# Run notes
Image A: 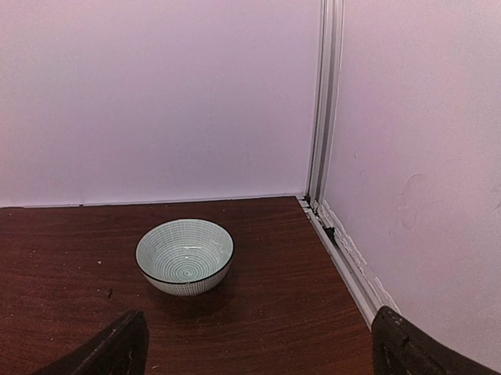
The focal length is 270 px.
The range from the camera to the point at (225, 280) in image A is 0.316 m.
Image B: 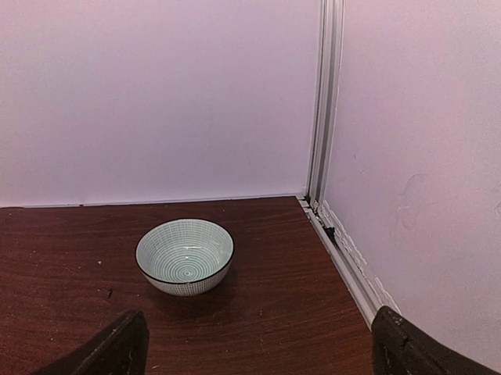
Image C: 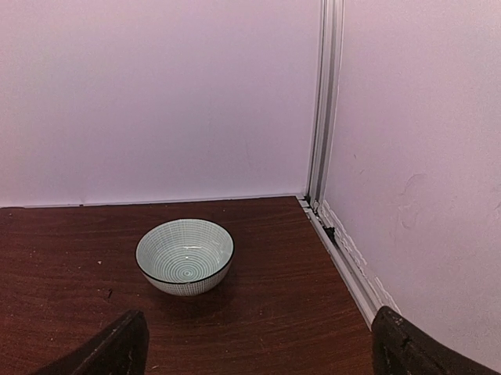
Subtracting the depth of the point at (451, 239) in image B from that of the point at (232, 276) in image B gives 0.110 m.
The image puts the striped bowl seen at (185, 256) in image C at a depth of 0.311 m.
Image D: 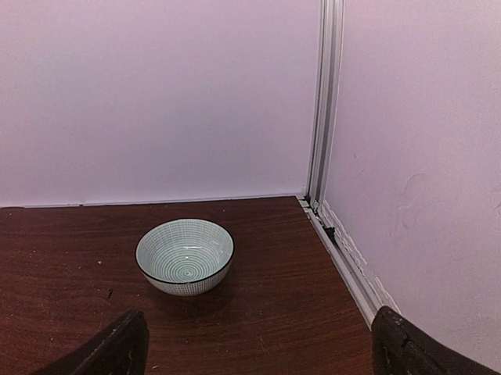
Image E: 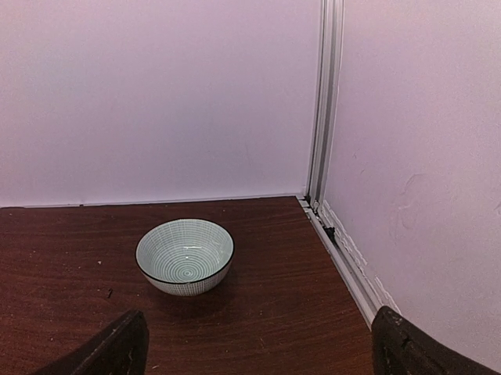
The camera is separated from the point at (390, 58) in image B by 0.283 m.
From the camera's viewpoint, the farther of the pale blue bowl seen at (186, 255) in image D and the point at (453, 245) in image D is the pale blue bowl seen at (186, 255) in image D.
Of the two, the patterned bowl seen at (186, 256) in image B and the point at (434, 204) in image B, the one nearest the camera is the point at (434, 204) in image B.
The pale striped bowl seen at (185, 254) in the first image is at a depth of 0.312 m.
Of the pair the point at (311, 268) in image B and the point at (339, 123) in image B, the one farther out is the point at (339, 123) in image B.
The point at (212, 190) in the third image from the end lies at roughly 0.511 m from the camera.
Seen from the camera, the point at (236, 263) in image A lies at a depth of 0.345 m.
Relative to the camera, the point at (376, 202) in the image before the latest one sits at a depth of 0.351 m.
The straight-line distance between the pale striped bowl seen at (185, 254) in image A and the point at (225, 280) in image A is 0.059 m.
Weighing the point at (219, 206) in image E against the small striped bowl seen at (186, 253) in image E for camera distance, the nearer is the small striped bowl seen at (186, 253) in image E.
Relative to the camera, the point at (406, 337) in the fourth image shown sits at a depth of 0.065 m.
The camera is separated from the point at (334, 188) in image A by 0.479 m.
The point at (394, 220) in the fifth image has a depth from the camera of 0.311 m.
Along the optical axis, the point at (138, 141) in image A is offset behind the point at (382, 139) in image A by 0.119 m.
